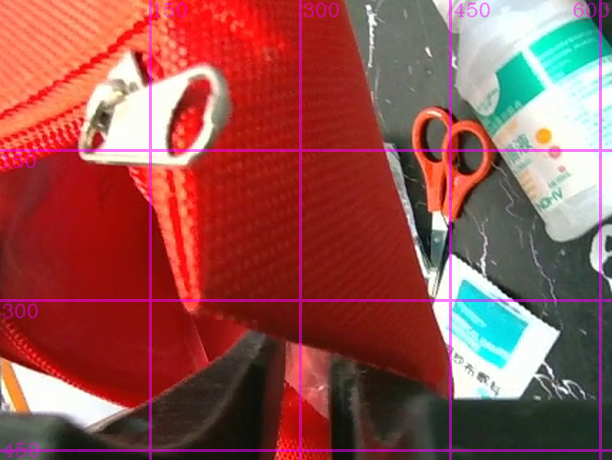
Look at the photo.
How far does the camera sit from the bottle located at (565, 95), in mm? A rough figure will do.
158mm or so.

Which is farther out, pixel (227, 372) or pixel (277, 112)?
Pixel (227, 372), by depth.

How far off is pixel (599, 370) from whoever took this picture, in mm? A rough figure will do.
Its depth is about 215mm.

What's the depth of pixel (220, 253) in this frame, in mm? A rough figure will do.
The depth is 66mm.

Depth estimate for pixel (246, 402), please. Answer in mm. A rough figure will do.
I'd say 84mm.

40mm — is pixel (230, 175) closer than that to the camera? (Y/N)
N

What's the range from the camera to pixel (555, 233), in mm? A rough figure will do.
172mm or so.

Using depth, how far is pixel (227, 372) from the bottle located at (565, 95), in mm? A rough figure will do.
That's roughly 124mm.

